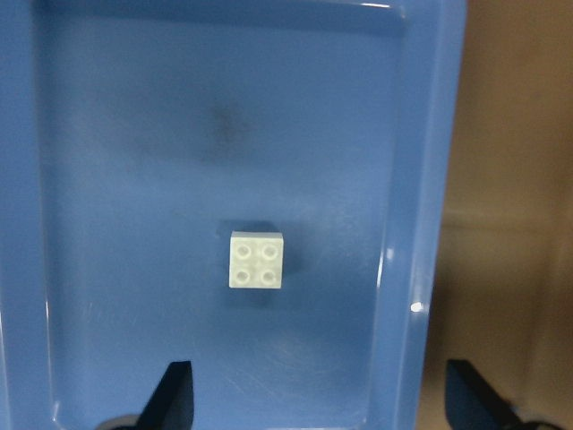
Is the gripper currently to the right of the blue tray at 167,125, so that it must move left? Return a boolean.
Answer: true
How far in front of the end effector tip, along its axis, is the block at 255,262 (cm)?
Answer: 10 cm
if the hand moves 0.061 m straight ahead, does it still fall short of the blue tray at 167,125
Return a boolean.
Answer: true
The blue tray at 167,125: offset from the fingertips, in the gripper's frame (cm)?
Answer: 9 cm left, then 10 cm up, then 11 cm forward
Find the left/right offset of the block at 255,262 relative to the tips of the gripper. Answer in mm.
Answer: 33 mm left
